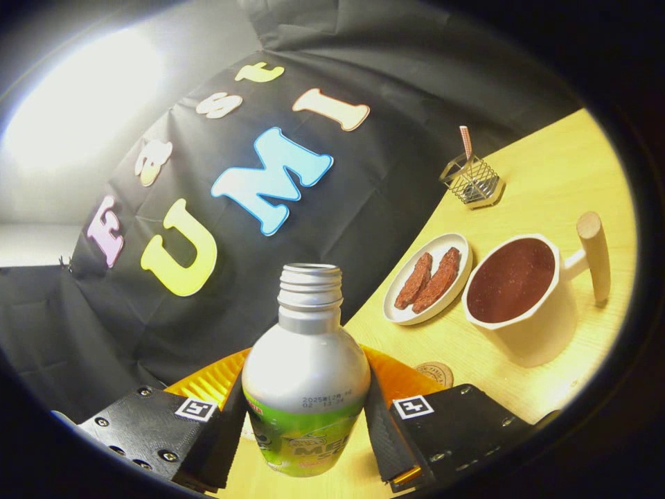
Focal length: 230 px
Camera-to-yellow ridged dish at pixel (217, 381) range (centimetres)? 8.3cm
I'm wondering how far the yellow ridged dish at pixel (217, 381) is from the bottle at pixel (306, 366). [centimetres] 4.8cm
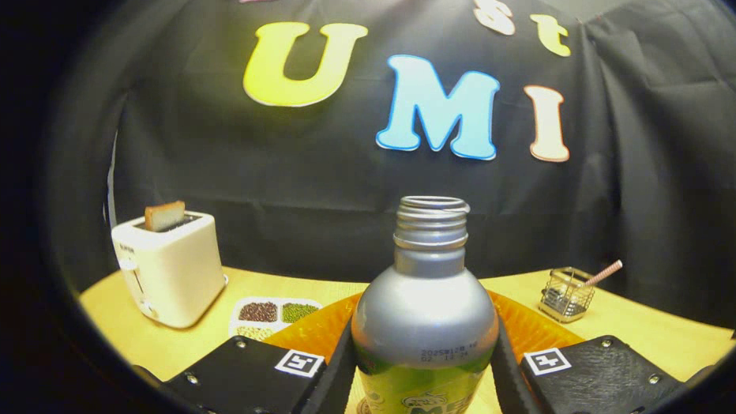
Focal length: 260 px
Camera-to-orange ribbed plate at pixel (536, 333) range (centimetres)? 8.2cm
I'm wondering how far the surface at (554, 227) is from the silver metal bottle at pixel (424, 309). [centimetres] 81.9cm
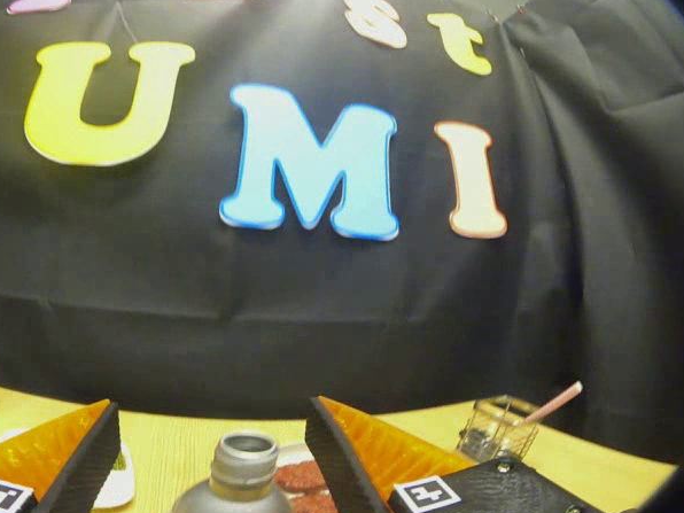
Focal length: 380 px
Camera-to-surface at (464, 88) range (centimetres)? 82.6cm
I'm wondering how far the surface at (494, 297) is from the surface at (483, 133). [centimetres] 42.9cm
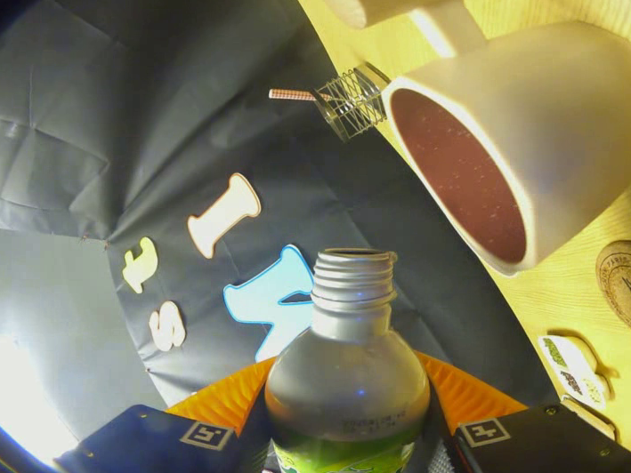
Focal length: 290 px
Camera-to-surface at (252, 403) range (centimetres)? 9.1cm
I'm wondering how far the surface at (327, 70) is from the surface at (252, 403). [centimetres] 87.6cm
